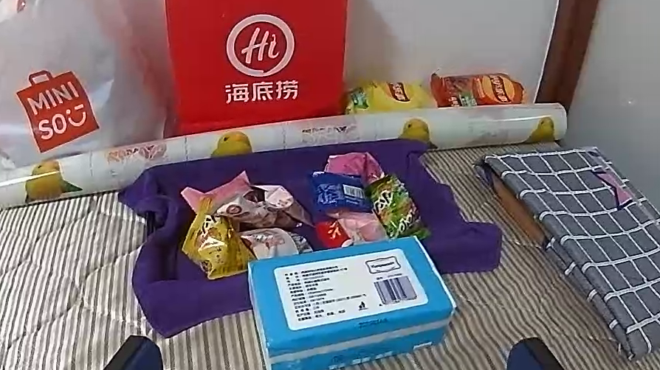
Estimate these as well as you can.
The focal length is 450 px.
(1) For the yellow chip bag at pixel [213, 241] to end up at the blue box at pixel [365, 301], does it shift right or left?
Solution: right
(2) which way does the red paper bag at pixel [254, 18] need to move to get to the blue box at pixel [365, 301]? left or right?
Solution: right
(3) Is the blue box at pixel [365, 301] less than 5 cm in width? (Y/N)
Solution: N
